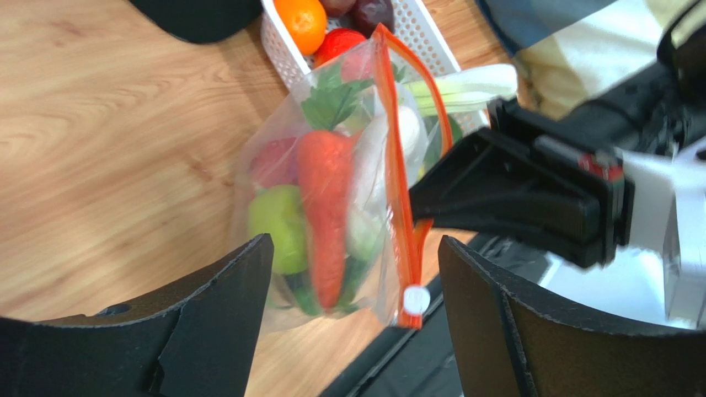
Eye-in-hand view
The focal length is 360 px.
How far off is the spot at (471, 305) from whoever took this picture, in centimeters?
10.8 cm
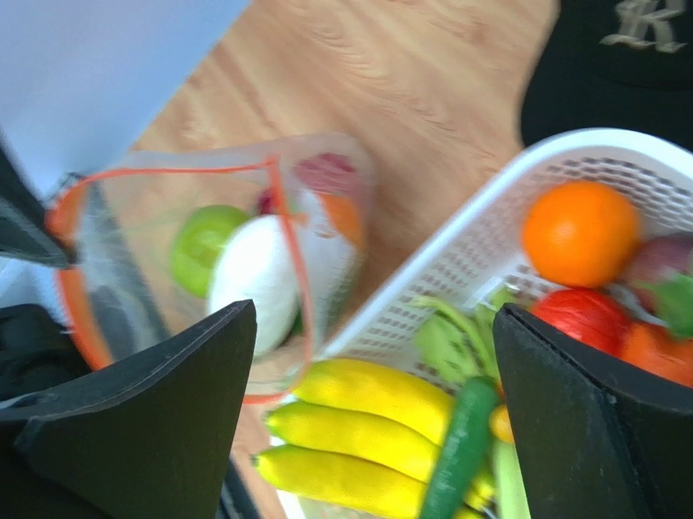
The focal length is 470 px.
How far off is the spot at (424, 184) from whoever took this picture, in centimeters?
43.0 cm
